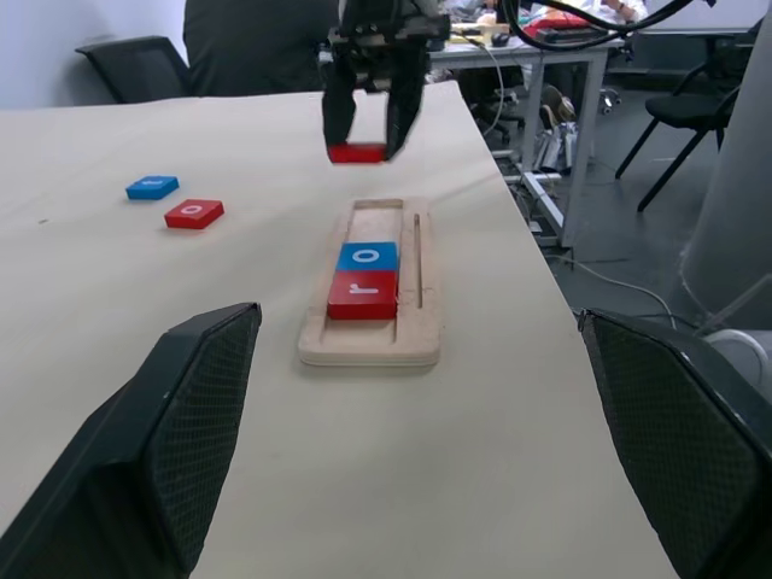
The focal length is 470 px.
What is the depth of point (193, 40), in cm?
100.1
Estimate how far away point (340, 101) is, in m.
0.313
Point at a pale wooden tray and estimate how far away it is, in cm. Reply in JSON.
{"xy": [405, 340], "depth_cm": 19.3}
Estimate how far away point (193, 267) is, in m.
0.267
